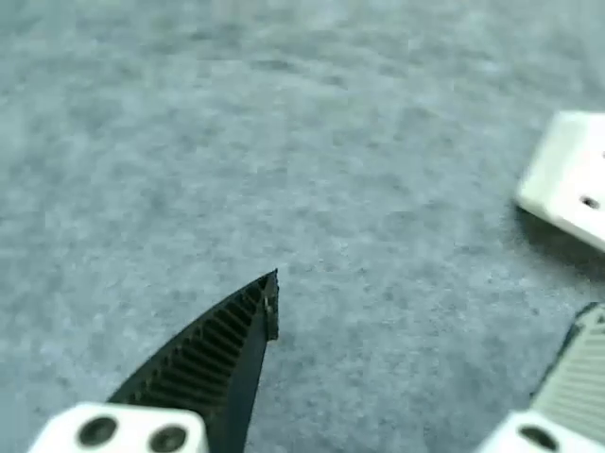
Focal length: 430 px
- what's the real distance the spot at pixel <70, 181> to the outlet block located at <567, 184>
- Roughly 14 cm.
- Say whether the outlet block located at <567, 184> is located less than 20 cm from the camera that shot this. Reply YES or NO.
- YES.
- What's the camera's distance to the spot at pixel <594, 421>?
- Roughly 7 cm.
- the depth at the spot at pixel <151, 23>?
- Roughly 12 cm.
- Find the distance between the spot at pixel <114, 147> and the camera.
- Roughly 13 cm.
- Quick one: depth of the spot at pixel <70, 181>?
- Roughly 13 cm.
